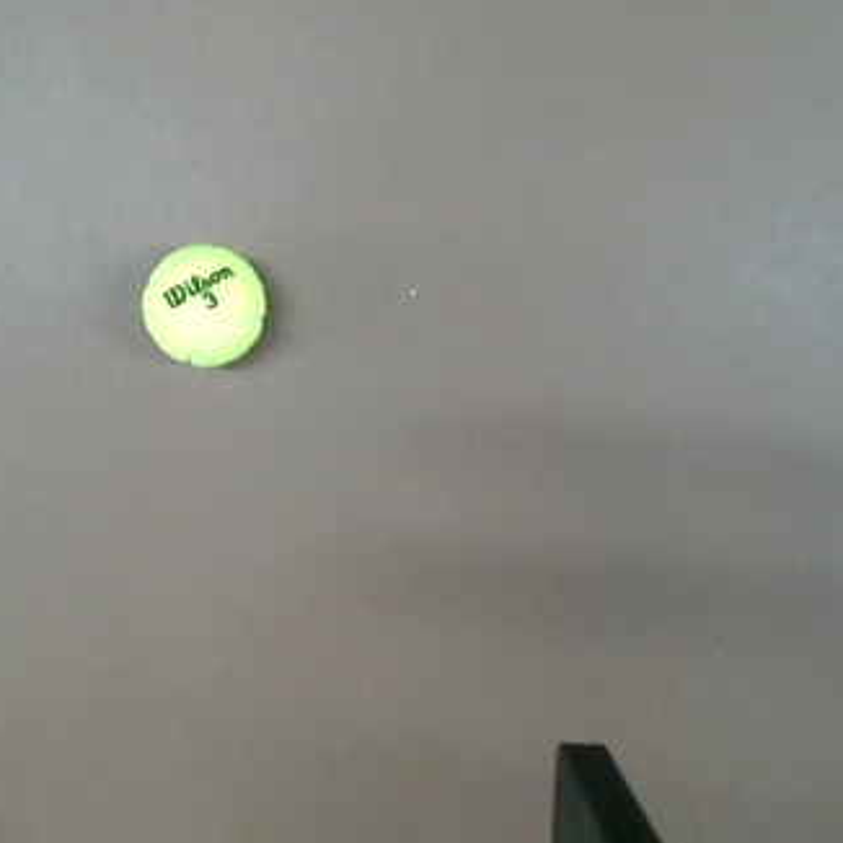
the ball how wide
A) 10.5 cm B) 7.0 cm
B) 7.0 cm
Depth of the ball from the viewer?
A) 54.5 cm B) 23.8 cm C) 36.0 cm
A) 54.5 cm
